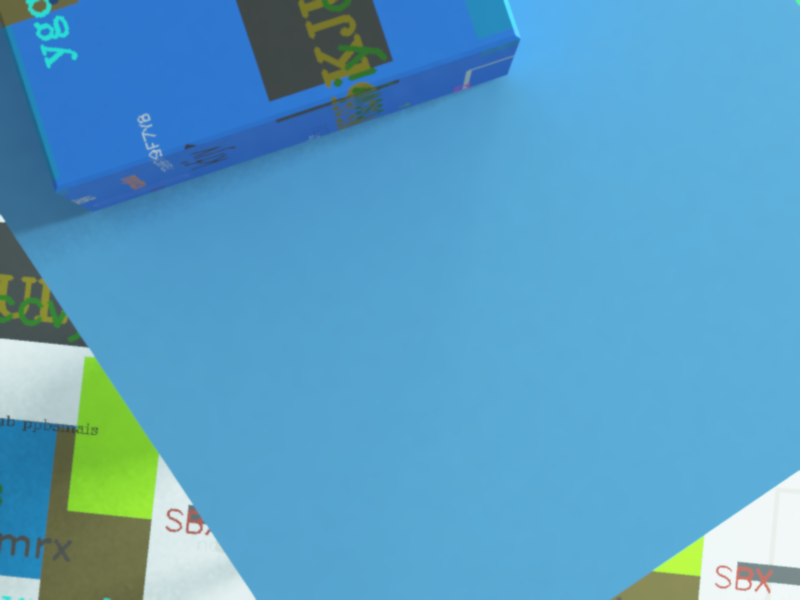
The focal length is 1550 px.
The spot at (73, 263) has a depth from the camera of 12.5 inches.
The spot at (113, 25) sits 11.1 inches from the camera.
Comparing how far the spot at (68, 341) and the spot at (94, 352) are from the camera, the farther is the spot at (68, 341).
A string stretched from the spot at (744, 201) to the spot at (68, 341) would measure 26.1 inches.
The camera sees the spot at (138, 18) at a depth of 11.1 inches.
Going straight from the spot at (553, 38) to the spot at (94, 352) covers 4.5 inches.
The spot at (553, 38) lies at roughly 12.6 inches from the camera.
